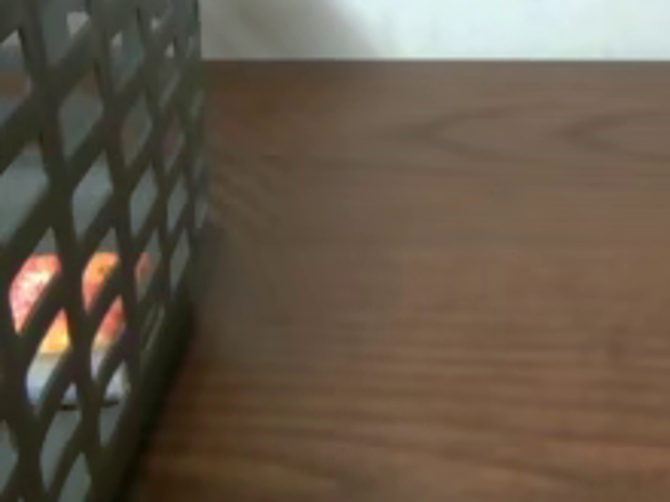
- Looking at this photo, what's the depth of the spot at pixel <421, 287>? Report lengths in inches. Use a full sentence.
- The depth of the spot at pixel <421, 287> is 16 in.
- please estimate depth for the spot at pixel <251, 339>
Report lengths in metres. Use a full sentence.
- From where the picture was taken, the spot at pixel <251, 339> is about 0.40 m away.
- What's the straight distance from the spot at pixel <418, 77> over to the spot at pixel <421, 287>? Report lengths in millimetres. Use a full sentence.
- The distance from the spot at pixel <418, 77> to the spot at pixel <421, 287> is 209 mm.
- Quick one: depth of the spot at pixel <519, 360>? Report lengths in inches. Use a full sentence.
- Measured from the camera, the spot at pixel <519, 360> is 15 in away.
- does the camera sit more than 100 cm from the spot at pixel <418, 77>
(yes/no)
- no
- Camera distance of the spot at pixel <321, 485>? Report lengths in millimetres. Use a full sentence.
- The range from the camera to the spot at pixel <321, 485> is 333 mm.
